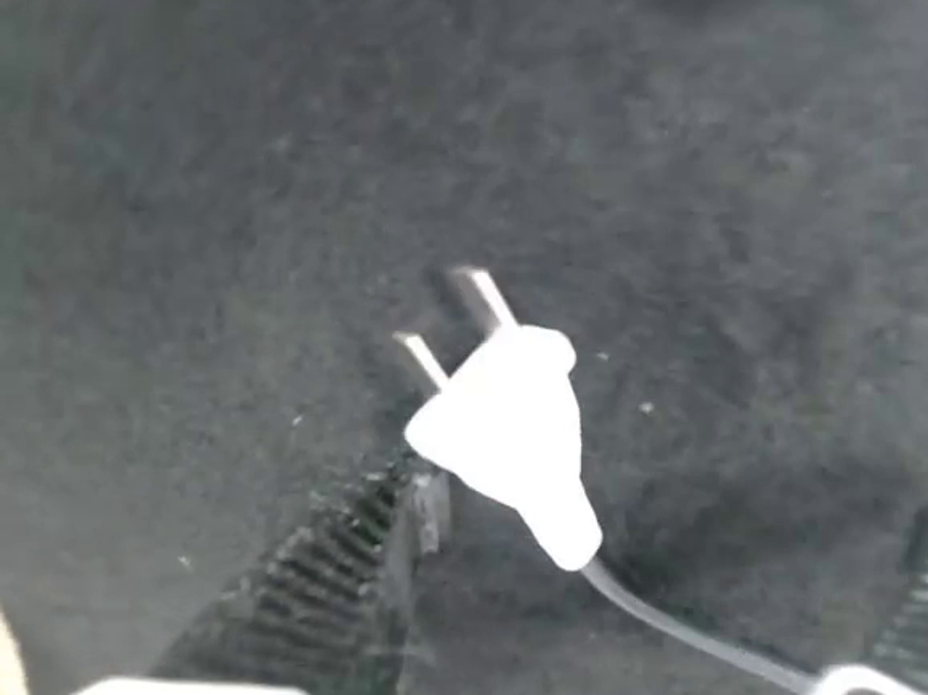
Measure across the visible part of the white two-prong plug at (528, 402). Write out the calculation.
True span ≈ 2.6 cm
Edges: (464, 483), (573, 348)
Apparent span = √((573 − 464)² + (483 − 348)²) = 174 px
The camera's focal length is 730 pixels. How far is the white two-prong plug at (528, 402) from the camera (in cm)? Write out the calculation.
Distance from the camera = focal length × true span ÷ apparent span = 730 × 2.6 ÷ 174 = 10.9 cm
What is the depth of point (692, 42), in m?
0.089
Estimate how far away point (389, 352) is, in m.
0.107
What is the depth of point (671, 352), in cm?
10.8
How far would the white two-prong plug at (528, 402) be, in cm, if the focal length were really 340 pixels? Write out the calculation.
Distance from the camera = focal length × true span ÷ apparent span = 340 × 2.6 ÷ 174 = 5.1 cm
